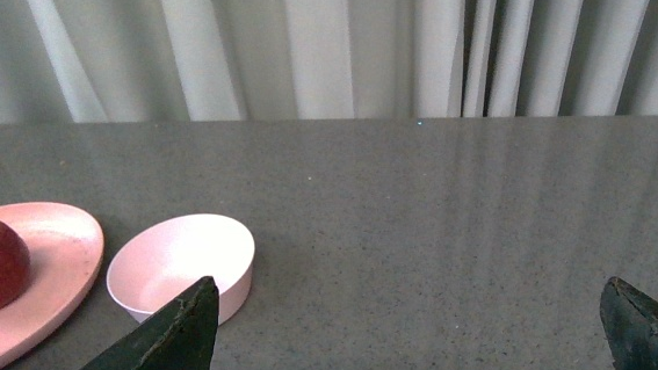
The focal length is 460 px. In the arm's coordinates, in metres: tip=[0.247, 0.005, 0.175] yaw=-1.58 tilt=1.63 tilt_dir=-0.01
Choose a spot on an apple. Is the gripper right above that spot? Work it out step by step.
Apple: at (14, 251)
Going straight down, the gripper lands: below the picture
Offset right in the picture ≈ -0.326 m
Offset up in the picture ≈ 0.250 m
Picture right, in the arm's axes = (cos(yaw), sin(yaw)) = (cos(-1.58), sin(-1.58)) = (-0.009, -1.000)
Picture up, in the arm's axes = (-sin(yaw), cos(yaw)) = (1.000, -0.009)
Move = offset right × picture right + offset up × picture up = -0.326 × (-0.009, -1.000) + 0.250 × (1.000, -0.009) = (0.253, 0.324) m
Target = tip + move = (0.247, 0.005) + (0.253, 0.324) = (0.500, 0.329) m
Distance to move = √(0.253² + 0.324²) = 0.411 m
Lined up (within 0.02 m)? 0.411 ≥ 0.02, so no
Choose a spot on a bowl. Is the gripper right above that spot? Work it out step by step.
Bowl: at (183, 249)
Going straight down, the gripper lands: below the picture
Offset right in the picture ≈ -0.195 m
Offset up in the picture ≈ 0.286 m
Picture right, in the arm's axes = (cos(yaw), sin(yaw)) = (cos(-1.58), sin(-1.58)) = (-0.009, -1.000)
Picture up, in the arm's axes = (-sin(yaw), cos(yaw)) = (1.000, -0.009)
Move = offset right × picture right + offset up × picture up = -0.195 × (-0.009, -1.000) + 0.286 × (1.000, -0.009) = (0.288, 0.192) m
Target = tip + move = (0.247, 0.005) + (0.288, 0.192) = (0.535, 0.197) m
Distance to move = √(0.288² + 0.192²) = 0.346 m
Lined up (within 0.02 m)? 0.346 ≥ 0.02, so no
